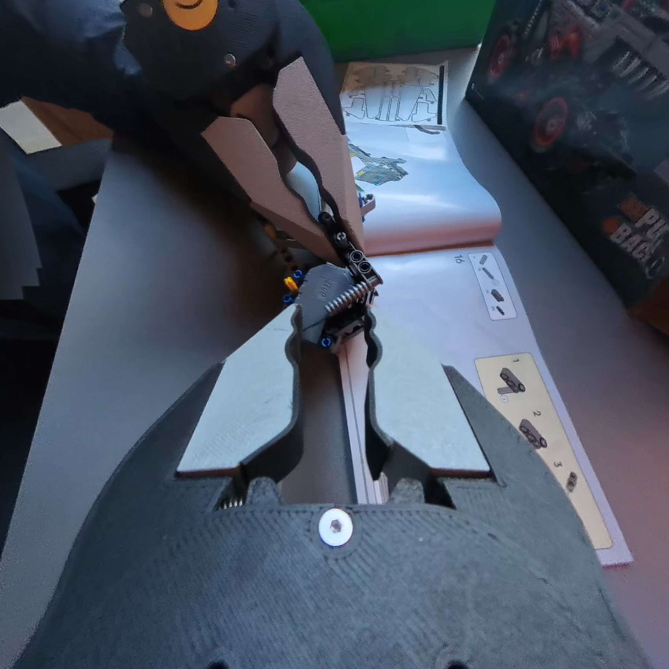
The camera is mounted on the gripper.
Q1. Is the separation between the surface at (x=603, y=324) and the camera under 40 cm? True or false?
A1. True

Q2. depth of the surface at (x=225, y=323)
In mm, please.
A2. 196

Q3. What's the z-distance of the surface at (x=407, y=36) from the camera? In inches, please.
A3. 12.2

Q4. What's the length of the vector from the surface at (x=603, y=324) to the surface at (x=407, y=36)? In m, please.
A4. 0.361

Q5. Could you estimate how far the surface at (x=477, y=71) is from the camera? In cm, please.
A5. 26.6

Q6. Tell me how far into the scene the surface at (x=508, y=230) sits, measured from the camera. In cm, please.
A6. 21.8

